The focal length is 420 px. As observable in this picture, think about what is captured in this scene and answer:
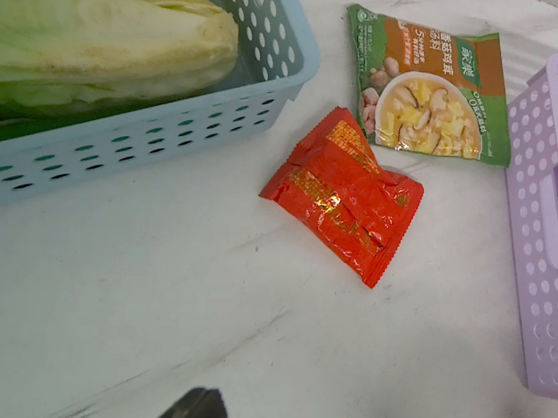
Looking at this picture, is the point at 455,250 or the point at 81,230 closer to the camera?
the point at 81,230

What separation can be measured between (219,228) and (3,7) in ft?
0.474

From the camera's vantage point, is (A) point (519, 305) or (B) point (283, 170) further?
(A) point (519, 305)

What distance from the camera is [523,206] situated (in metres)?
0.317

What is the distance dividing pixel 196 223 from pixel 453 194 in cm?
19.7

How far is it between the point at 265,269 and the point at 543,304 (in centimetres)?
20.4

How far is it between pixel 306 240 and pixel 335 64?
13.7 cm

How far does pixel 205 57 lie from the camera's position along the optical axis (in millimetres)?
243

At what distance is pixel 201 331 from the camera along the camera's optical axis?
28.1 cm

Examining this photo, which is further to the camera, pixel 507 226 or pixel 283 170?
pixel 507 226

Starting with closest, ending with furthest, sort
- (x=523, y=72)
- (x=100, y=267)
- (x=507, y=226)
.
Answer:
(x=100, y=267)
(x=507, y=226)
(x=523, y=72)

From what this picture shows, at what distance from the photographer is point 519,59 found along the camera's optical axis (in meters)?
0.392

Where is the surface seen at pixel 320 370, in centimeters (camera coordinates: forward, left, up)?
(28.7, -2.9, -9.6)

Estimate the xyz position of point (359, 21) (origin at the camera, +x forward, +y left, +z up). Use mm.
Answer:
(341, -66, 147)

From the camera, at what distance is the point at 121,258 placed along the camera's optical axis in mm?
282

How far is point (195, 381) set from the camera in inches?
10.85

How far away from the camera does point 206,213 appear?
29.5cm

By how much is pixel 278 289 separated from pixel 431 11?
282 millimetres

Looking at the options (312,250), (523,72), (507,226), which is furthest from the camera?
(523,72)

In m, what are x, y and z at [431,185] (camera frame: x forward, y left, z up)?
(0.334, -0.126, 0.017)

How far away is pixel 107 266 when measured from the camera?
0.920ft

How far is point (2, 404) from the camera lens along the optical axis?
26.1 centimetres

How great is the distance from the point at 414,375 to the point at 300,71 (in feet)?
0.683
